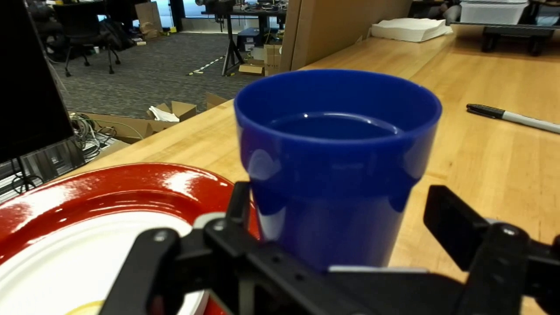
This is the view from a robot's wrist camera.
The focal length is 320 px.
the spot at 160,94 z distance from camera ... 3.446m
the glossy red round plate at 144,184 z distance from camera ... 0.305m
the smaller white round plate at 118,245 z distance from camera ... 0.248m
the deep-blue tapered plastic cup at 337,183 z distance from camera ... 0.116m
